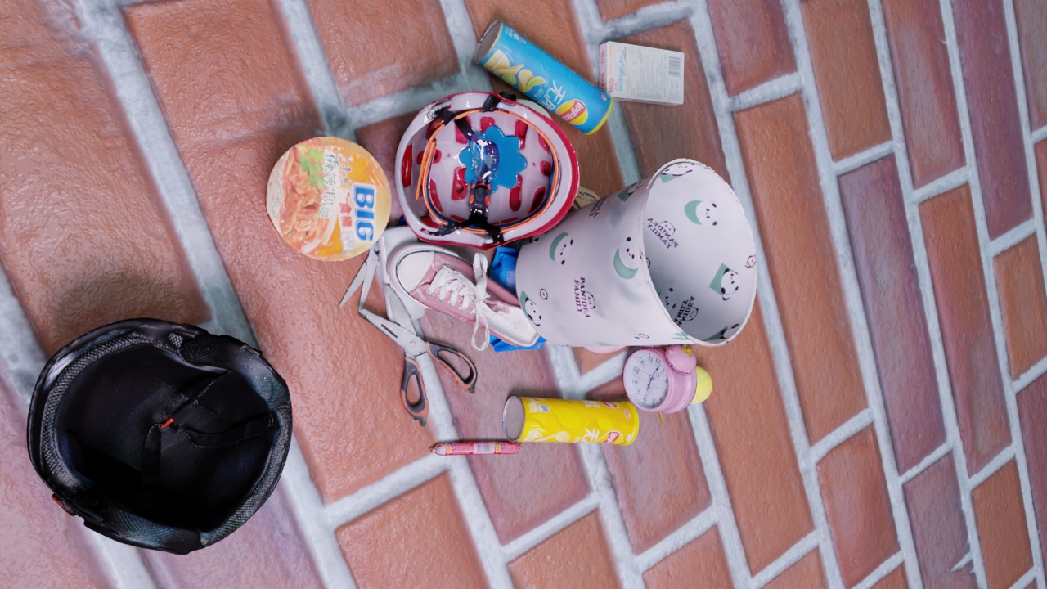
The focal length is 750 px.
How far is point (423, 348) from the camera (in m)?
1.061
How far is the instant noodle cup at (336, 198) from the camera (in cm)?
95.2
